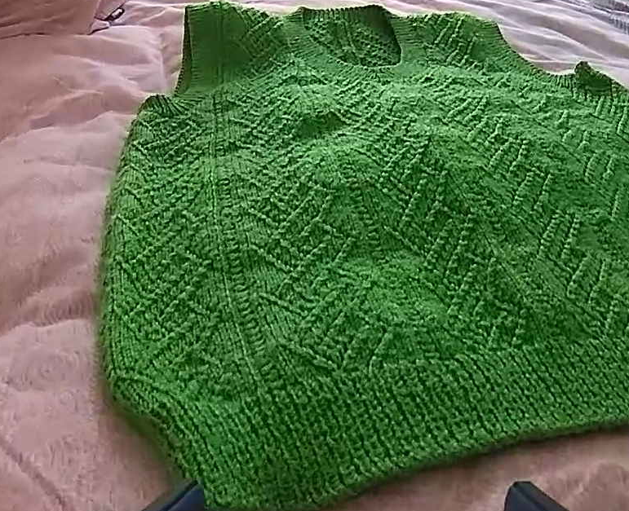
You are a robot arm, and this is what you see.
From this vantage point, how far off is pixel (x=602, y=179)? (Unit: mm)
378 millimetres
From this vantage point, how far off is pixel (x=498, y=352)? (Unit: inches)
10.0 inches
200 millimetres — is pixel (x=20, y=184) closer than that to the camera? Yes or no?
no
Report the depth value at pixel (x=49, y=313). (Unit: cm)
29.6 centimetres
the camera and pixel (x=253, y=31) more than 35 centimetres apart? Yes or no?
yes
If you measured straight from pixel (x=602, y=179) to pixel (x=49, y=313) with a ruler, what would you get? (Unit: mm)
349 millimetres
